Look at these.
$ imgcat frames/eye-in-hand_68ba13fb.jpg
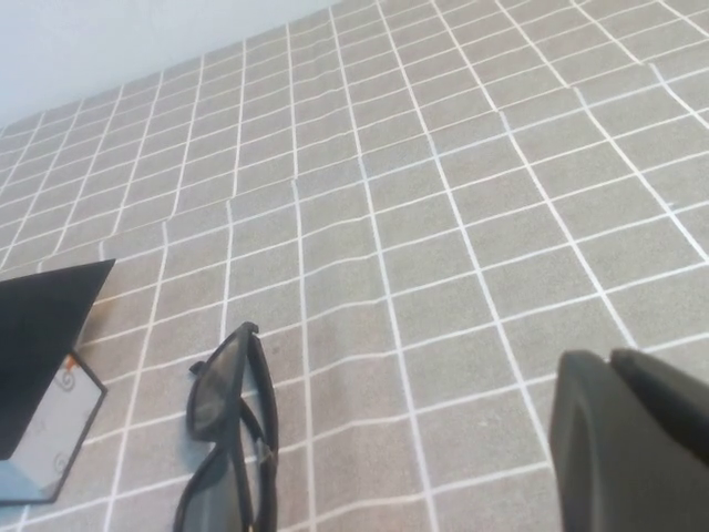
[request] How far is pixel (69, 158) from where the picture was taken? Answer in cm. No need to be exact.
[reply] It's roughly 66cm from the lens.
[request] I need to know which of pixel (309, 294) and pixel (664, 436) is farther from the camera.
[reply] Pixel (309, 294) is more distant.
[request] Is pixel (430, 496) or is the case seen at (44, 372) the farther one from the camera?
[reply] It's the case seen at (44, 372).
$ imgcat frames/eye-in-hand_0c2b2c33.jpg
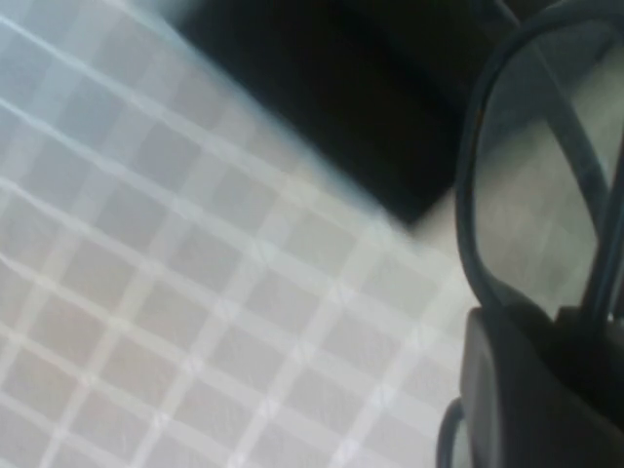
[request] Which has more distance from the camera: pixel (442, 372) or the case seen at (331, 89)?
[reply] Probably pixel (442, 372).
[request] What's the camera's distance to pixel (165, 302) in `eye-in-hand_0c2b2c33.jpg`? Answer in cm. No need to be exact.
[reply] It's roughly 32cm from the lens.
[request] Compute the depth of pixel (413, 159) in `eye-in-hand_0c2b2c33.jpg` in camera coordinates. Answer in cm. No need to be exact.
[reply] 26cm from the camera.
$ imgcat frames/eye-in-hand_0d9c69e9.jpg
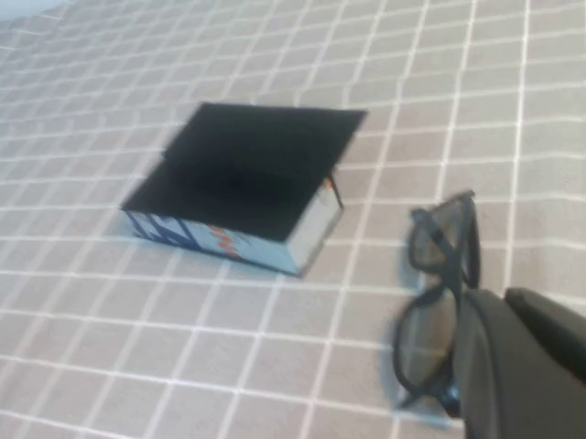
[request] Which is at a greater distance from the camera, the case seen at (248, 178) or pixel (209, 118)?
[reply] Pixel (209, 118) lies farther out.
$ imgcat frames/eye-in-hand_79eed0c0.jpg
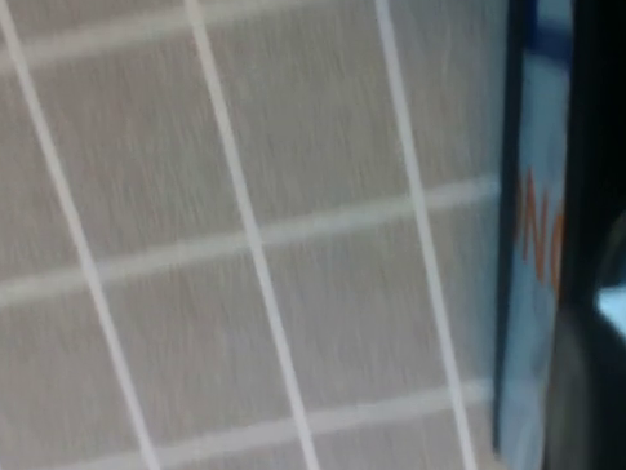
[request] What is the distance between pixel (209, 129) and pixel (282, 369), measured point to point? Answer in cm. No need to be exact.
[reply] Straight line: 6cm.
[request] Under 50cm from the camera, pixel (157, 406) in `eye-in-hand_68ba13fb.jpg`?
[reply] Yes
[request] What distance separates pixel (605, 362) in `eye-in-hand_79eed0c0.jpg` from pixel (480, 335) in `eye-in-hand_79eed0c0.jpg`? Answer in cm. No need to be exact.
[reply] Around 10cm.
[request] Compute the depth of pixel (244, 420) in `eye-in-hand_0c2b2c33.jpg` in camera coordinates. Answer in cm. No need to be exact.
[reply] Around 32cm.
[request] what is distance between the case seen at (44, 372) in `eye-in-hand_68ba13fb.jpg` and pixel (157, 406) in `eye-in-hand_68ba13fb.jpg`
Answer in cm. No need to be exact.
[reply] They're about 6cm apart.
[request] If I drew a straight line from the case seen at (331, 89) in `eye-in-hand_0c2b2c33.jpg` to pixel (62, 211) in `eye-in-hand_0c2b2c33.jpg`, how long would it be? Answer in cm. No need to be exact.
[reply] roughly 17cm
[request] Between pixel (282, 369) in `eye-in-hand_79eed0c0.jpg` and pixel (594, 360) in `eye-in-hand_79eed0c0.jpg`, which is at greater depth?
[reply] I'd go with pixel (282, 369) in `eye-in-hand_79eed0c0.jpg`.
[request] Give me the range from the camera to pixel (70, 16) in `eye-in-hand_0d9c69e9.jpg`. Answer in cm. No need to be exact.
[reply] I'd estimate 96cm.
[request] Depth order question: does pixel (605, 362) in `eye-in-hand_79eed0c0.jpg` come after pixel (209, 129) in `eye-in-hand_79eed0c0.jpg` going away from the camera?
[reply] No
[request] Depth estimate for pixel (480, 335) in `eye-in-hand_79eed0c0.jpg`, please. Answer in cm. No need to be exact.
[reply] Its depth is about 19cm.
